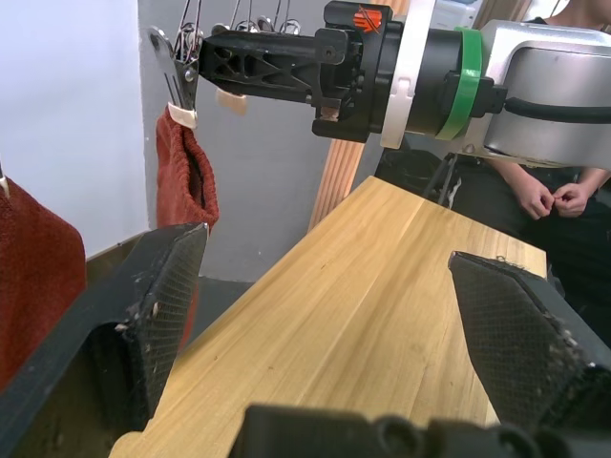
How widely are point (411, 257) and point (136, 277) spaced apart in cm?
44.1

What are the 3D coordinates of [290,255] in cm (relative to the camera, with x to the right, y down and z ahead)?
(-1.8, 3.2, 44.6)

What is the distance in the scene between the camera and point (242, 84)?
0.616ft

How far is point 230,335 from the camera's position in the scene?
1.129 ft

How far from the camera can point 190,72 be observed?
0.17 metres

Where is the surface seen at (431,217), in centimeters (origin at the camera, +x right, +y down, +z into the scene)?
(18.6, -1.7, 55.5)

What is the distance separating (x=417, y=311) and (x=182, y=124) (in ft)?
1.04

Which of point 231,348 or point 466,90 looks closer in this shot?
point 466,90

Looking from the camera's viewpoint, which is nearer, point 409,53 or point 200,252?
point 200,252

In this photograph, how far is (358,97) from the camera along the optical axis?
0.583 ft

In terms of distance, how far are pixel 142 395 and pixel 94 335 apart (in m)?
0.02

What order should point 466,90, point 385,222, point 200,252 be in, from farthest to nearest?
1. point 385,222
2. point 466,90
3. point 200,252

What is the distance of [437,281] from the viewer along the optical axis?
1.445ft

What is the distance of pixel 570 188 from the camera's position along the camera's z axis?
916 mm

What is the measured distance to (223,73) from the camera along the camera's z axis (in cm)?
18.4

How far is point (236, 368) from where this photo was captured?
0.32 metres

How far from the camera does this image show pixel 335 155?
523 millimetres

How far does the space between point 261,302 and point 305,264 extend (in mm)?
80

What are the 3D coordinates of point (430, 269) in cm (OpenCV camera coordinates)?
(15.3, 5.1, 45.8)

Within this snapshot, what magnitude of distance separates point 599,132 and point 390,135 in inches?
3.53

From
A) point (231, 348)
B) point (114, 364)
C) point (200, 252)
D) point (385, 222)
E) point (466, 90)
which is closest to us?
point (114, 364)

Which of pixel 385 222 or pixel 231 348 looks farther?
pixel 385 222

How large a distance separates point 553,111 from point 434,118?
1.90 inches
